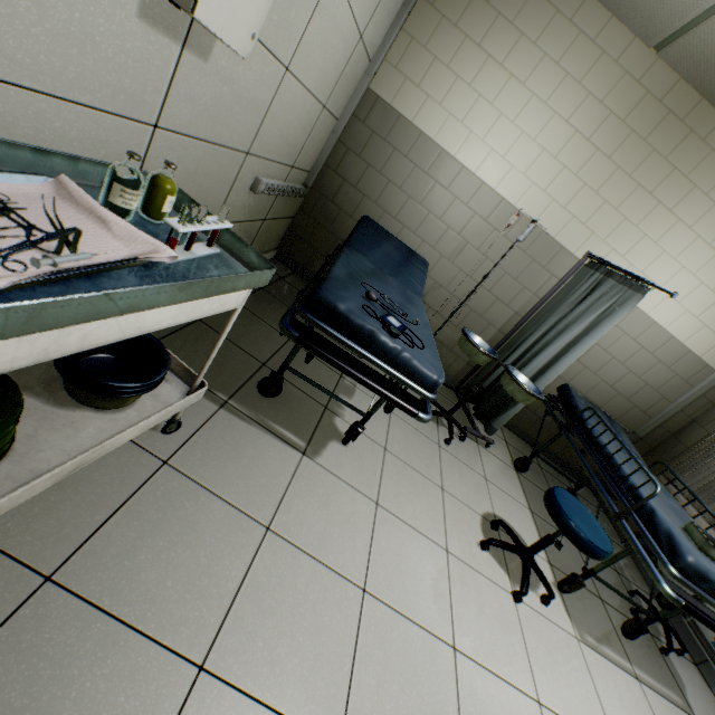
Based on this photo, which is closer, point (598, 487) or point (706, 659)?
point (598, 487)

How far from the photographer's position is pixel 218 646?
111cm

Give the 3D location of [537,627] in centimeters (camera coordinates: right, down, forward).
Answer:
(102, 153, 202)

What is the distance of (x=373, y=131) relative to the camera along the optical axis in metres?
3.40

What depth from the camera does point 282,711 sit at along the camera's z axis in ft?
3.54

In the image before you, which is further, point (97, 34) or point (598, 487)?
point (598, 487)

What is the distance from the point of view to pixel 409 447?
8.74 feet

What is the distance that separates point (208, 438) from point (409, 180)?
305 cm

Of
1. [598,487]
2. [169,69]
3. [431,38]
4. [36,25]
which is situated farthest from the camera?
[431,38]

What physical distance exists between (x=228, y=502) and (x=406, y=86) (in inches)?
143

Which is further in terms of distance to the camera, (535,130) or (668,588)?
(535,130)

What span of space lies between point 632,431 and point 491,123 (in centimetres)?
366

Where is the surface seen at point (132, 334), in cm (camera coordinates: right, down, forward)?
(-53, -5, 85)

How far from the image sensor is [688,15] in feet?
7.90

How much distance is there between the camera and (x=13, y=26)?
33.5 inches

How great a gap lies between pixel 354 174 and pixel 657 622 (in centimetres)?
472

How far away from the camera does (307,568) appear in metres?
1.47

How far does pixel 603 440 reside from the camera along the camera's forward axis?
282 cm

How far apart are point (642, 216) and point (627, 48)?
4.40 ft

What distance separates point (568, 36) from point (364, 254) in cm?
249

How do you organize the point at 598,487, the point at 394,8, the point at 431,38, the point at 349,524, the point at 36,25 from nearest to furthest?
1. the point at 36,25
2. the point at 349,524
3. the point at 598,487
4. the point at 394,8
5. the point at 431,38

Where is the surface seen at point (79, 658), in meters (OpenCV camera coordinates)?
(-0.71, 0.77, 0.92)

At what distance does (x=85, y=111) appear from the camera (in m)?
1.13
